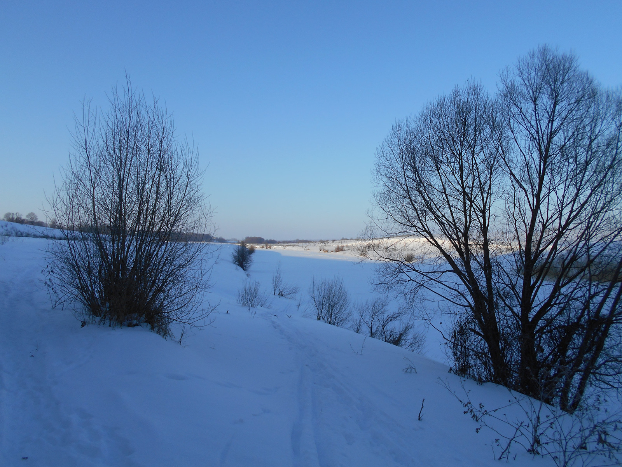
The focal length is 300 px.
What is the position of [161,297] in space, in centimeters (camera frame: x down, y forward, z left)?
(137, 638, 320)

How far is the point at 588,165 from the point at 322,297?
715 inches

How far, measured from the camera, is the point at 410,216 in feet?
26.8

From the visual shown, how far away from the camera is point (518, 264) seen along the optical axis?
7.20 m

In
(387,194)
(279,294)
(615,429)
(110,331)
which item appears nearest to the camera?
(615,429)

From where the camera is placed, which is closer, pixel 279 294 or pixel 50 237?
pixel 50 237

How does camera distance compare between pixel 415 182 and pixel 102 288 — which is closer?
pixel 102 288

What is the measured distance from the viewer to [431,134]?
8039 mm

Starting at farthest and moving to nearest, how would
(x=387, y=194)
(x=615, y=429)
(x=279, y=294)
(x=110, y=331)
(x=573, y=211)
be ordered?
(x=279, y=294) > (x=387, y=194) > (x=573, y=211) > (x=110, y=331) > (x=615, y=429)

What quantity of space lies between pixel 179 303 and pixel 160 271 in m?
0.86

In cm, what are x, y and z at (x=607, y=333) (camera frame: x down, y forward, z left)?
(192, 574, -571)

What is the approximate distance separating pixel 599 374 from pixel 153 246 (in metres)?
9.06

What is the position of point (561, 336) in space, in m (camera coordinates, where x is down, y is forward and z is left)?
(2.27, 6.59, -5.54)

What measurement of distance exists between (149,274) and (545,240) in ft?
29.1

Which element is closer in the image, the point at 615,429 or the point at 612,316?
the point at 615,429

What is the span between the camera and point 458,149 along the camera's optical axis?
7594 mm

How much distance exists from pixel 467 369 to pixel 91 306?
28.4ft

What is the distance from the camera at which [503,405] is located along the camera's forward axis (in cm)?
586

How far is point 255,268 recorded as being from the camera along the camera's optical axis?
57.3 m

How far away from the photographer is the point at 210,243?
285 inches

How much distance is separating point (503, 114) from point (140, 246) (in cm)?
898

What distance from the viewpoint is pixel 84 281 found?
19.4 feet

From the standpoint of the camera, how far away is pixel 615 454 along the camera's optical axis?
14.5ft
